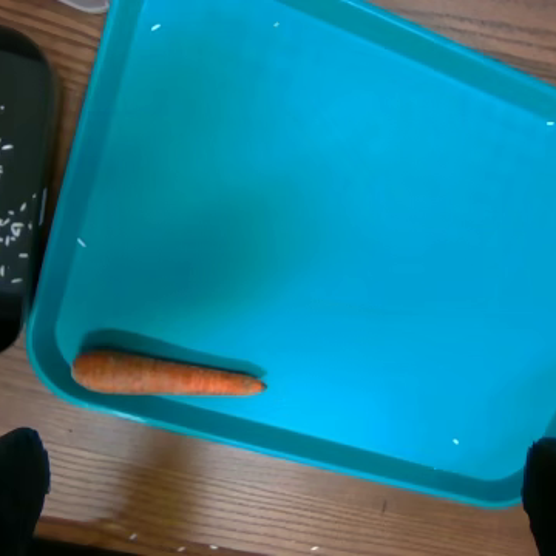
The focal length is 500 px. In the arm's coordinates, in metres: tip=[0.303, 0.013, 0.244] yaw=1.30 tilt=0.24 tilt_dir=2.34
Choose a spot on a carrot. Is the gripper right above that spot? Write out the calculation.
Carrot: at (108, 371)
Spot straight below the gripper: (239, 237)
Gap right in the picture ~ -0.087 m
Gap up in the picture ~ -0.084 m
Picture right, in the arm's axes = (cos(yaw), sin(yaw)) = (cos(1.30), sin(1.30)) = (0.267, 0.964)
Picture up, in the arm's axes = (-sin(yaw), cos(yaw)) = (-0.964, 0.267)
Move = gap right * picture right + gap up * picture up = -0.087 * (0.267, 0.964) + (-0.084) * (-0.964, 0.267) = (0.058, -0.106) m
Target = tip + move = (0.303, 0.013) + (0.058, -0.106) = (0.361, -0.093) m
Length of the move = sqrt(0.058**2 + (-0.106)**2) = 0.121 m
Lined up (within 0.02 m)? 0.121 >= 0.02, so no
